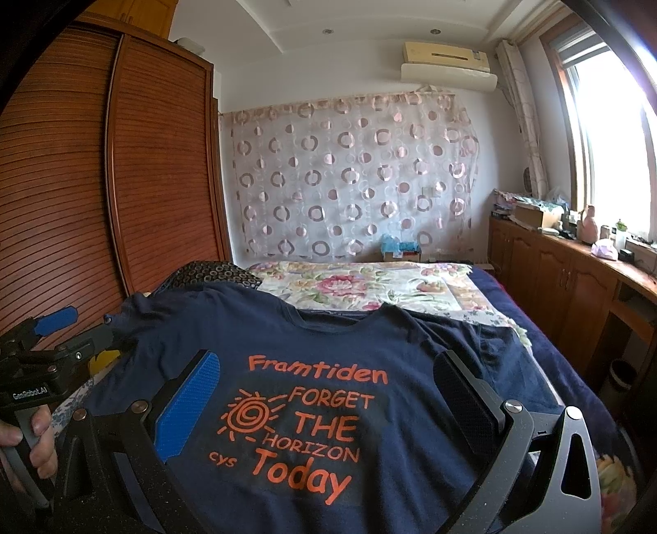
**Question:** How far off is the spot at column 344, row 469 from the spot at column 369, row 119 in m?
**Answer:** 2.17 metres

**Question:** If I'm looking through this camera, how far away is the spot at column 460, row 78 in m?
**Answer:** 1.35 metres

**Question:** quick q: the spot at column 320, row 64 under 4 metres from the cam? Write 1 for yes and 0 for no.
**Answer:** 1

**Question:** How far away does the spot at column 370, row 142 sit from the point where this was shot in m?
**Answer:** 1.83 metres

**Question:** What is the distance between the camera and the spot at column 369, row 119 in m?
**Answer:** 1.76 metres

